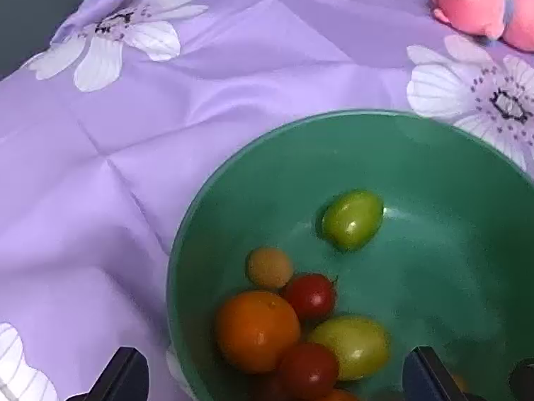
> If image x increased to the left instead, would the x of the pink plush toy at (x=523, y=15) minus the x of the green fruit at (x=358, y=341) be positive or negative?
negative
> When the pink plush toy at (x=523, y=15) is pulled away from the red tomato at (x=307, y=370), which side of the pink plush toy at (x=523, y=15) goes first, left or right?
right
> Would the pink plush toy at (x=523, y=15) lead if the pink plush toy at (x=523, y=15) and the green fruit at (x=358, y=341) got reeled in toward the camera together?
no
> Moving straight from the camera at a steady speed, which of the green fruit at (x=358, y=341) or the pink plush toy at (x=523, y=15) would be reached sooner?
the green fruit
